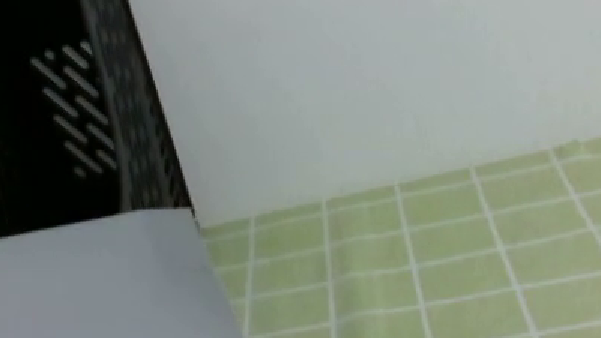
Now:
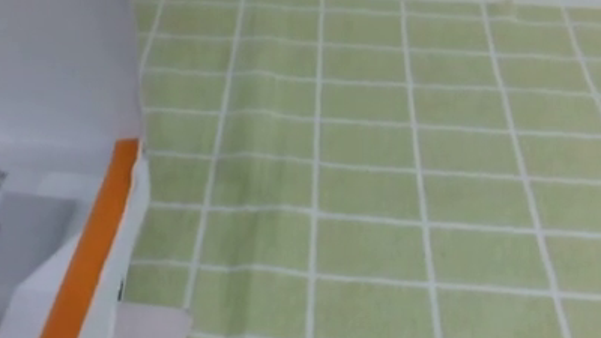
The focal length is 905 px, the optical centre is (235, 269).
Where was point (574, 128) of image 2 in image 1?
out of view
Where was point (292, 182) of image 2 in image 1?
out of view
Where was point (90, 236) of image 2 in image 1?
out of view
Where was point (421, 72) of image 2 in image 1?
[509, 233]
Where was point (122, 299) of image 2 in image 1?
out of view
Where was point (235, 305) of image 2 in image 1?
out of view
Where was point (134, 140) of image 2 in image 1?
out of view
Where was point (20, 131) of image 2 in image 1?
out of view
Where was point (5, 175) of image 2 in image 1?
out of view
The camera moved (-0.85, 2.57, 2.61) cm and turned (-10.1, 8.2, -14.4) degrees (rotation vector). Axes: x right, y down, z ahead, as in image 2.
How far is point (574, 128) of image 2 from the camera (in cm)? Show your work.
Same point in image 1: out of view, so can't triangulate
Depth by eye: about 45.2 cm
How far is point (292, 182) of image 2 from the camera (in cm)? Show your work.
Same point in image 1: out of view, so can't triangulate
Depth by eye: about 41.0 cm
